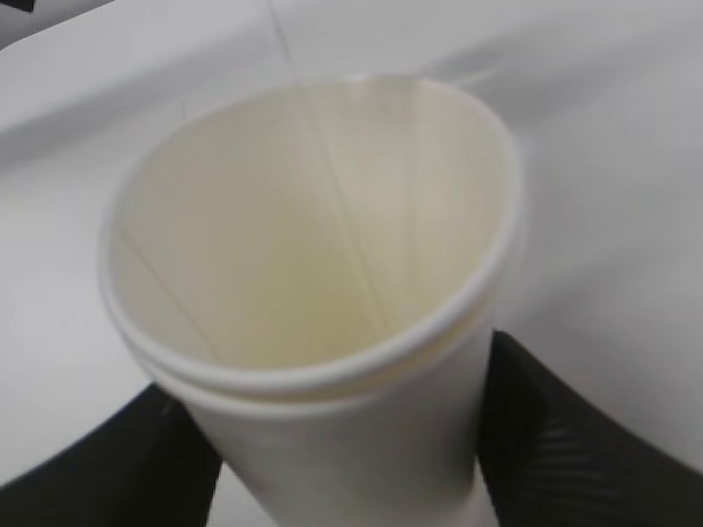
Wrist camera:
What depth does the camera see pixel [211, 270] at?
=> about 4.8 inches
Compared with the cup at [320, 279], is pixel [336, 466] closer to the camera?
=> yes
Give the depth of pixel [451, 160] relative to the camera.
=> about 4.3 inches
